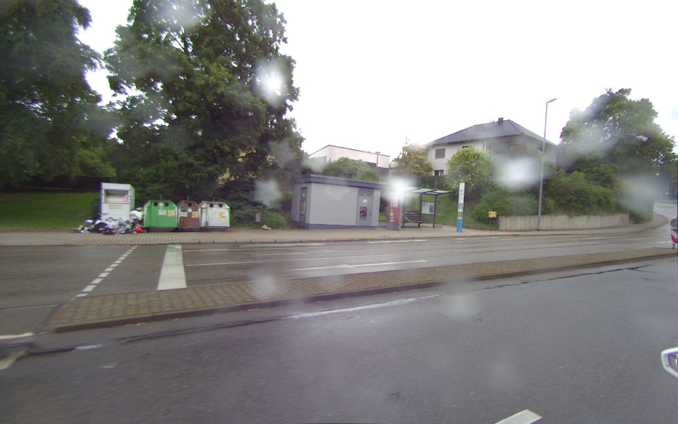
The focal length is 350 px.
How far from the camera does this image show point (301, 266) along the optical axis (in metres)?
9.13

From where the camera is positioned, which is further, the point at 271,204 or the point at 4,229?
the point at 271,204

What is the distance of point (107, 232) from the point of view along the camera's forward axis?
1542 cm

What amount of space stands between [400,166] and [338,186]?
2567cm

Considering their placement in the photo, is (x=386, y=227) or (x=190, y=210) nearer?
(x=190, y=210)

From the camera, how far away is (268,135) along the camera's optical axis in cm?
2465

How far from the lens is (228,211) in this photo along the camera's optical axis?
18801 millimetres

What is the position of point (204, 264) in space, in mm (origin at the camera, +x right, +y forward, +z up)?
(-3674, 9309, -1280)

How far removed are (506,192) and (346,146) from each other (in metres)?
50.7

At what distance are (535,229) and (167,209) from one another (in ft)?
86.9

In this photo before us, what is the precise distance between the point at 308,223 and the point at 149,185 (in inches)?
366

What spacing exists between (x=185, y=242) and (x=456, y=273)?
37.9ft

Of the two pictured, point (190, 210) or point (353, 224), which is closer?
point (190, 210)

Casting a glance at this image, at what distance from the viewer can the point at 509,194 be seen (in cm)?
2846

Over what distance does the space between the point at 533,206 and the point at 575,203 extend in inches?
228

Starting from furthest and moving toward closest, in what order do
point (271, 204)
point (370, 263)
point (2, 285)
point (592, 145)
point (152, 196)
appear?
point (592, 145) > point (271, 204) > point (152, 196) > point (370, 263) > point (2, 285)

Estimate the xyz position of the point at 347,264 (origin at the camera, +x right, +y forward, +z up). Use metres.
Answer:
(0.17, 9.57, -1.32)

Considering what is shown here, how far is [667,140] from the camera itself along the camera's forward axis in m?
37.2

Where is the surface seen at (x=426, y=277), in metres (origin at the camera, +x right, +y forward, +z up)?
(1.76, 7.18, -1.24)

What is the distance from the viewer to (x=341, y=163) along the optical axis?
3901 cm

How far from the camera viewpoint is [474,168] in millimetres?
30327

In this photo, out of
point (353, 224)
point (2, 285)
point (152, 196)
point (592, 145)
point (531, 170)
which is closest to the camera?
point (2, 285)

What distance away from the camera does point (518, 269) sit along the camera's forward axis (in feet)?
28.4
